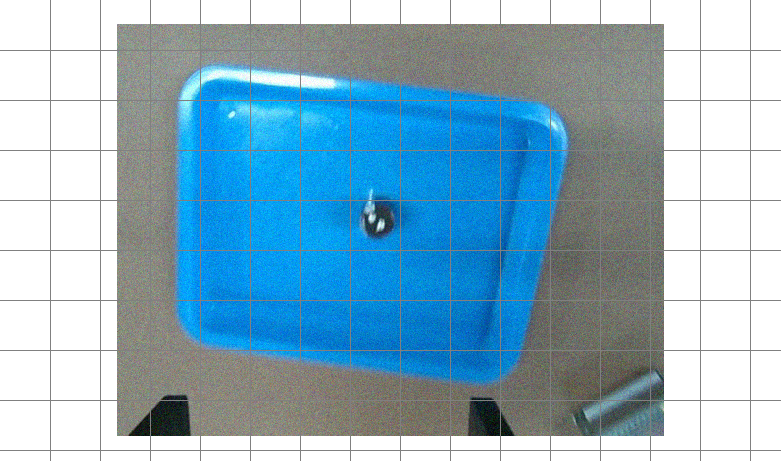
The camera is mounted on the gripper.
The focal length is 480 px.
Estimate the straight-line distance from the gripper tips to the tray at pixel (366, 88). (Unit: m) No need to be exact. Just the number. 0.30
